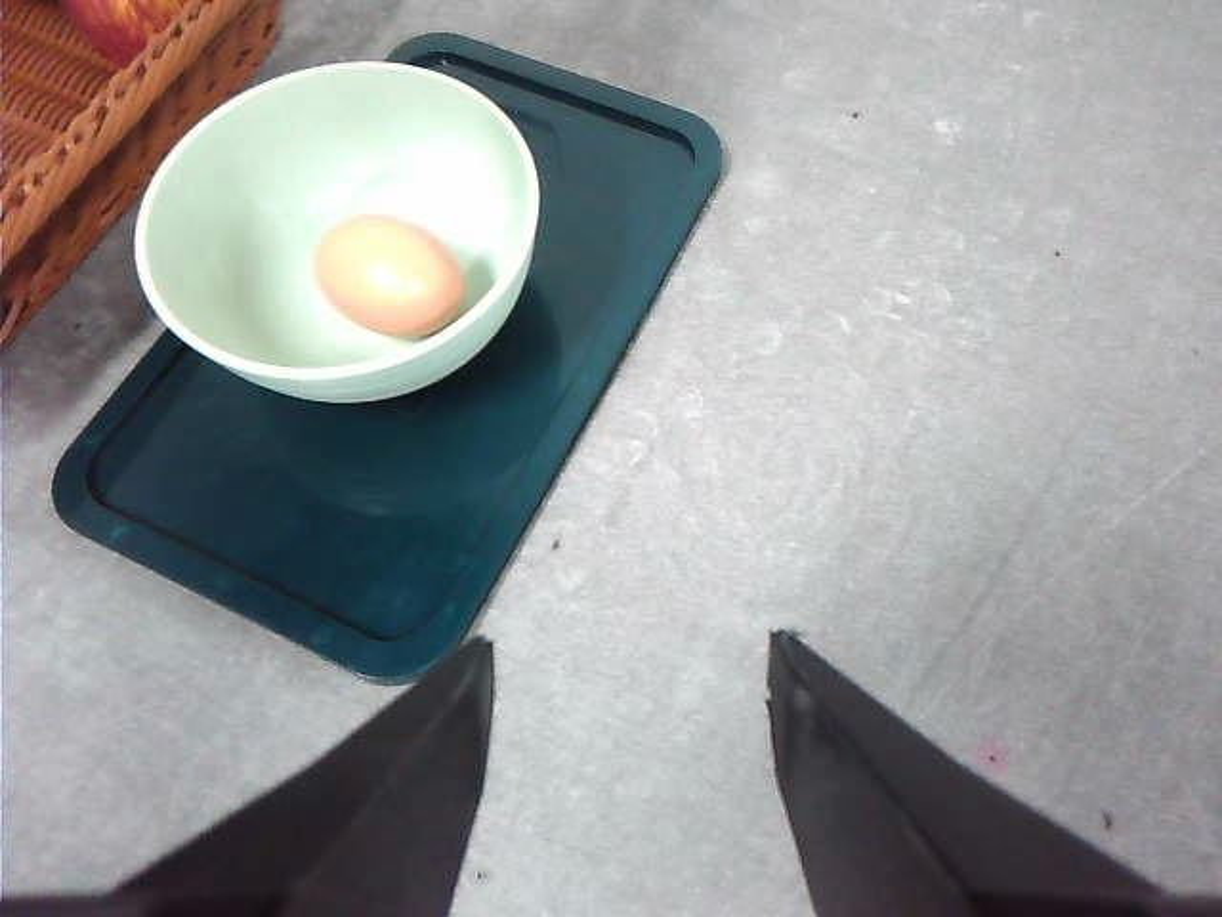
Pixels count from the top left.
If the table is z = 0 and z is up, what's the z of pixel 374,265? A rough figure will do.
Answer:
42 mm
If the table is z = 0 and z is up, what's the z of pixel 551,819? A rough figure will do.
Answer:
0 mm
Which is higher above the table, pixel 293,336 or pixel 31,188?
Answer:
pixel 31,188
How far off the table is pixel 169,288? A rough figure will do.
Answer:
63 mm
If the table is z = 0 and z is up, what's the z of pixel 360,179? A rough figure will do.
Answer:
35 mm
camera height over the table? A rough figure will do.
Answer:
294 mm
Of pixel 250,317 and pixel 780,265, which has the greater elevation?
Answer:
pixel 250,317
